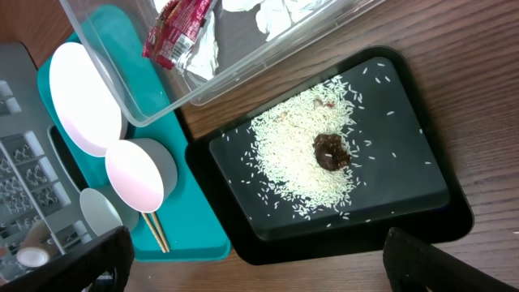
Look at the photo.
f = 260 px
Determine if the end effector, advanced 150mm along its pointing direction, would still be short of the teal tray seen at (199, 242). Yes.
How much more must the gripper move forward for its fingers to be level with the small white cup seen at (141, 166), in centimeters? 29.1cm.
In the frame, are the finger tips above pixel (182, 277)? Yes.
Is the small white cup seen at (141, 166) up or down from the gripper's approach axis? Down.
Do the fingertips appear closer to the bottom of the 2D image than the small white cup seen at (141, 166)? Yes.
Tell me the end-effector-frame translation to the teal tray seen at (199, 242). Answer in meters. 0.102m left, 0.269m down, 0.270m forward.
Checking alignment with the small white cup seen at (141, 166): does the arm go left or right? Left.
